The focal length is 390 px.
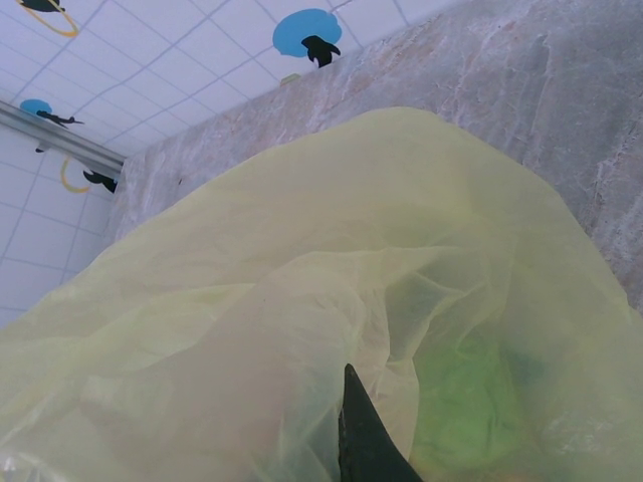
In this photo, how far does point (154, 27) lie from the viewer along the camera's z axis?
0.467 m

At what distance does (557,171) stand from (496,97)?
0.080 metres

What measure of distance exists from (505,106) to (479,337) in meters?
0.179

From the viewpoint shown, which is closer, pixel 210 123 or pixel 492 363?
pixel 492 363

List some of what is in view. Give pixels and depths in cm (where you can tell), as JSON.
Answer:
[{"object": "green fruit", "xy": [472, 402], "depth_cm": 20.5}, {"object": "bag film", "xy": [301, 301]}]

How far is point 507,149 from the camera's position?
281 mm

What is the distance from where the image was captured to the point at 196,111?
62.9 cm

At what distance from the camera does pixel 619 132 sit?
9.36 inches

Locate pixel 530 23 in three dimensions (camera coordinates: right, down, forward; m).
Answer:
(0.159, -0.168, 0.299)

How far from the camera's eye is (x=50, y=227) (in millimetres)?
737

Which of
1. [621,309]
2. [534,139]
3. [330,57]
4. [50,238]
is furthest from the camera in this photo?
[50,238]

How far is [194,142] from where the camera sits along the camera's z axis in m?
0.611

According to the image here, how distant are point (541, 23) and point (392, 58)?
0.440ft

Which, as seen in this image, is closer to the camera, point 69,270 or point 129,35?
point 129,35

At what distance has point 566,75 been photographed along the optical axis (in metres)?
0.269

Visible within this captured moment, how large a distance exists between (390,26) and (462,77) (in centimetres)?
14.3

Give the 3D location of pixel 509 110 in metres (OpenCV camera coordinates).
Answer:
(0.136, -0.097, 0.288)

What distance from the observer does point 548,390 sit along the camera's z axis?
0.200 metres
